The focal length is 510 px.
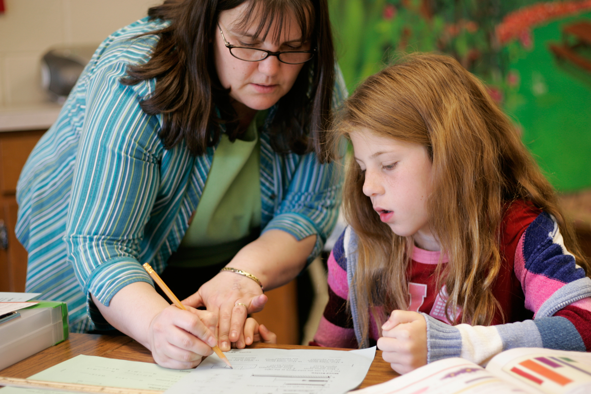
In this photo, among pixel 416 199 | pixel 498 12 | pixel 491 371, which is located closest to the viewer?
pixel 491 371

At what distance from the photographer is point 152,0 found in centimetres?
267

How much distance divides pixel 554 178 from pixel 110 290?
225 cm

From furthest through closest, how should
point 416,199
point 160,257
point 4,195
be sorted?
point 4,195 > point 160,257 > point 416,199

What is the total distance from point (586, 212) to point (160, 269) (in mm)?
2157

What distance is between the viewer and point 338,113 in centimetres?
100

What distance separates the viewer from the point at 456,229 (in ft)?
2.87

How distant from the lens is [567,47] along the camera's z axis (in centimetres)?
239

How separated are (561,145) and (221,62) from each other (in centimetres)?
207

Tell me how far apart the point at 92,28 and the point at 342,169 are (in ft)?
6.29

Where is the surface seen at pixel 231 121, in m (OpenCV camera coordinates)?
(-0.13, -0.15, 1.00)

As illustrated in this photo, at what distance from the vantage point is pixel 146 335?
75 centimetres

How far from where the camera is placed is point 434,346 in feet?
2.19

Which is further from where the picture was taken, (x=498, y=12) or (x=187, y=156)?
(x=498, y=12)

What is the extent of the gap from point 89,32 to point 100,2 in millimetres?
160

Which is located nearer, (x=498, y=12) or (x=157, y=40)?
(x=157, y=40)

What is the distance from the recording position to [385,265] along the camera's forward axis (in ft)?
3.21

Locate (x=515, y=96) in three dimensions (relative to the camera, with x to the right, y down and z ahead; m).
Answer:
(1.06, -0.49, 2.47)

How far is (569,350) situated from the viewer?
71 cm

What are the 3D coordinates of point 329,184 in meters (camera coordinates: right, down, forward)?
(0.08, -0.03, 1.17)

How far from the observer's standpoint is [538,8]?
2.38m

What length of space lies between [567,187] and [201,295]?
2.18 meters

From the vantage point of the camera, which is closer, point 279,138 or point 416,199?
point 416,199
